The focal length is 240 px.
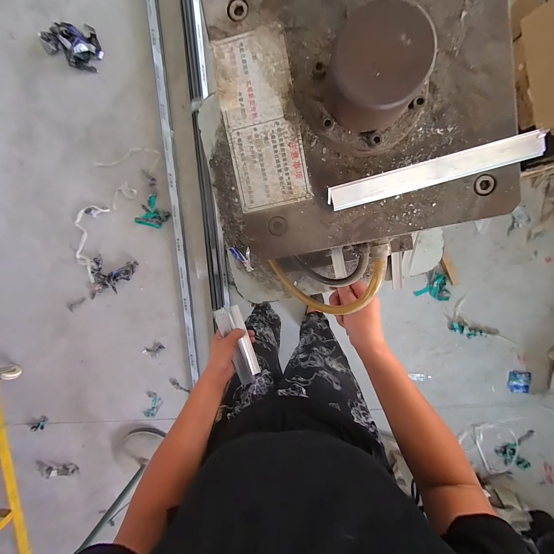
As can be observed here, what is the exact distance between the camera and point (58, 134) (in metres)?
1.308

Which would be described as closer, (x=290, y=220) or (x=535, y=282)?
(x=290, y=220)

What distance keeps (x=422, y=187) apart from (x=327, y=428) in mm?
380

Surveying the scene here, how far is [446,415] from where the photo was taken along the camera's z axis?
1387 millimetres

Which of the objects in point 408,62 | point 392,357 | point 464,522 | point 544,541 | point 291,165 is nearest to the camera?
point 408,62

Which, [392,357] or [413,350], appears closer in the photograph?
[392,357]

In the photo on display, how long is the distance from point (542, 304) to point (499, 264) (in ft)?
1.261

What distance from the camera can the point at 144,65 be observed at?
127.7cm

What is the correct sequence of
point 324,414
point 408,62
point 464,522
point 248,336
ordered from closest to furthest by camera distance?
1. point 408,62
2. point 464,522
3. point 324,414
4. point 248,336

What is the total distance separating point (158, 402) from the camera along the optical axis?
1529 mm

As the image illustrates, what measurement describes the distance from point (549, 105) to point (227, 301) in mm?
1389

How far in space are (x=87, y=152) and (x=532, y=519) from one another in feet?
10.600

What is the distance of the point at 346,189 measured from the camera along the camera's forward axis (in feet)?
0.623

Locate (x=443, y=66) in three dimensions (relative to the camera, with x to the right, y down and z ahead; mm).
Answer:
(126, -160, 179)

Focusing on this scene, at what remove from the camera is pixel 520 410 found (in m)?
1.368

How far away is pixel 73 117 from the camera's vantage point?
50.50 inches

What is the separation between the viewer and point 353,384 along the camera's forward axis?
0.585m

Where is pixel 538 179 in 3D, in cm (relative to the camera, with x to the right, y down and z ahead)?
(133.5, -49.7, 120.1)

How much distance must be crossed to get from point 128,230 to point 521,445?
2.624 metres

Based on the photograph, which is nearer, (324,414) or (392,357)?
(392,357)

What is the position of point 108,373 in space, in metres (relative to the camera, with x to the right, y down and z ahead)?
(-1.155, 0.661, 1.617)

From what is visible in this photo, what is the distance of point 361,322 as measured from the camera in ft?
1.170

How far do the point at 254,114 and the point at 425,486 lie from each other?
1.662 ft
